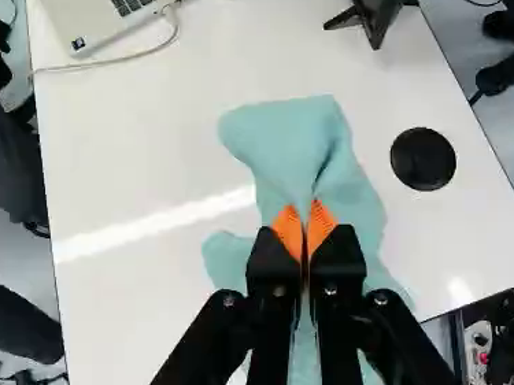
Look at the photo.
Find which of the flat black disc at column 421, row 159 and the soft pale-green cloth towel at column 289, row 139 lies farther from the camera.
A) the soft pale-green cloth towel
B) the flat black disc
B) the flat black disc
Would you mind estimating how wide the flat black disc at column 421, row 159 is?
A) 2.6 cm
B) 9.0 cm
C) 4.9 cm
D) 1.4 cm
B) 9.0 cm
